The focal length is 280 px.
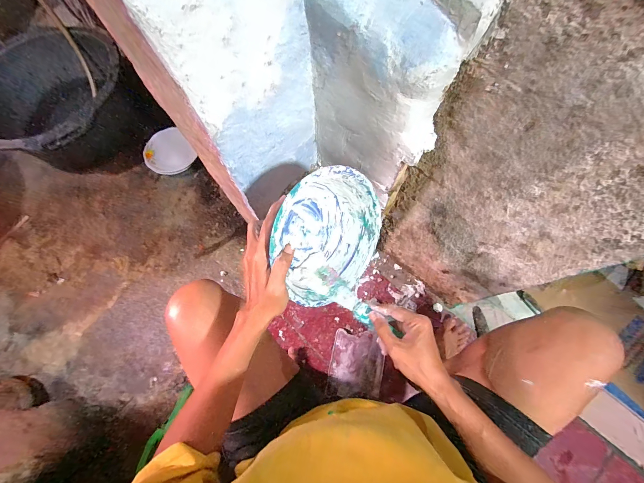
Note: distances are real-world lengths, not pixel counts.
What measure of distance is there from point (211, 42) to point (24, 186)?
1.134 m

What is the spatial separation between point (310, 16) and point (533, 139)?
0.284 metres

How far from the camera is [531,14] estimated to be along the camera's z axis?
230mm

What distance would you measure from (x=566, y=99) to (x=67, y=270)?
4.117 feet

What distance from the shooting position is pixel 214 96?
295mm

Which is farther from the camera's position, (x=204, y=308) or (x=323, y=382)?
(x=323, y=382)

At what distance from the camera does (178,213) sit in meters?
0.956

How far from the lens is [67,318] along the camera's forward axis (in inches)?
32.02

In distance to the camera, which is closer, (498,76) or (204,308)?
(498,76)

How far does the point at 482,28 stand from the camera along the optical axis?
256mm

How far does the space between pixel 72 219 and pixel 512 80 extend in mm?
1251

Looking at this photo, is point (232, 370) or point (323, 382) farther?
point (323, 382)

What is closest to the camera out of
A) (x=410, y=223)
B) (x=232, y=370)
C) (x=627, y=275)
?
(x=232, y=370)

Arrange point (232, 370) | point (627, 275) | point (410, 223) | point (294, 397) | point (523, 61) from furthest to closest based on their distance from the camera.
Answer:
point (627, 275) → point (294, 397) → point (410, 223) → point (232, 370) → point (523, 61)

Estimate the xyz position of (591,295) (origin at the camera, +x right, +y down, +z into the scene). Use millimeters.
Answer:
(870, 174, 894)

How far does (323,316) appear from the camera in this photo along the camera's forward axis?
0.795 metres

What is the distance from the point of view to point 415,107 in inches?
13.17

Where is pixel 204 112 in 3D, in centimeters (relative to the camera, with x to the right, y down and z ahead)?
(-12.7, -14.1, 30.1)

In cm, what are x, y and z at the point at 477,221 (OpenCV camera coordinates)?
(25.4, -3.3, 45.1)

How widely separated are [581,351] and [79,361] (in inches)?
44.44

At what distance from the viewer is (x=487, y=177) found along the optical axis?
1.238 feet

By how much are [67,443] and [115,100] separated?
1.026 m

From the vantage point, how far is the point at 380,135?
39.4 centimetres
